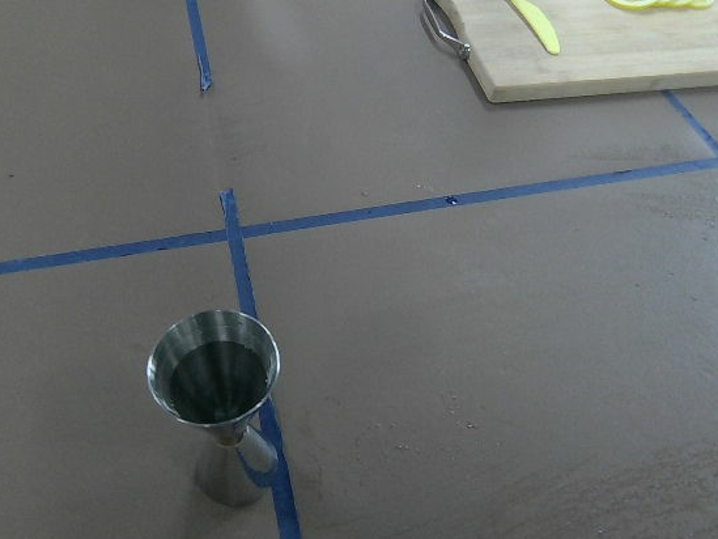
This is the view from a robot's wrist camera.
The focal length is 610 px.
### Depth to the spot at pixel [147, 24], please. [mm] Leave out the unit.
544

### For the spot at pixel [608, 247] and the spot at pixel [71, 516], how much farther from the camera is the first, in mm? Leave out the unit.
131

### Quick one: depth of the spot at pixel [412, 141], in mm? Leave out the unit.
480

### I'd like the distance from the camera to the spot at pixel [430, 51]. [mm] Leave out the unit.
554

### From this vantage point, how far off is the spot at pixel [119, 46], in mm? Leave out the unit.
521

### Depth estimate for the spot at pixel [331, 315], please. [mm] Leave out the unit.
379

